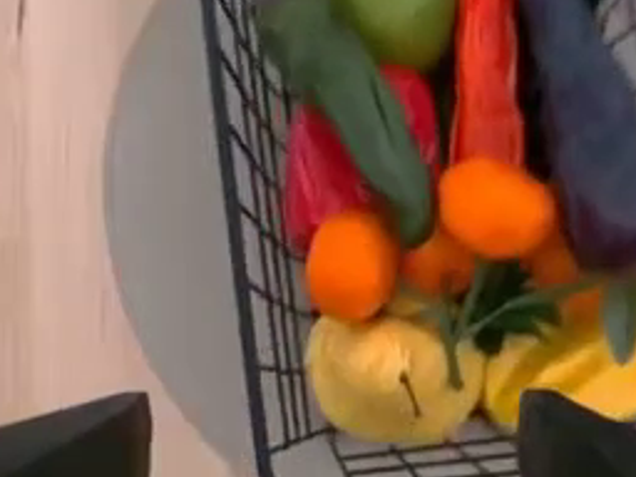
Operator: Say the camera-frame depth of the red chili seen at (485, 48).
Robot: 0.338 meters
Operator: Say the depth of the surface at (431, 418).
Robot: 0.326 meters
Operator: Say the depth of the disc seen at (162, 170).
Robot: 0.406 meters
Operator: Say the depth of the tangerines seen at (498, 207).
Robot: 0.296 meters
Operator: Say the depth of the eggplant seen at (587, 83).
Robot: 0.305 meters
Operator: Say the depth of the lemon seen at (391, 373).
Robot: 0.312 meters
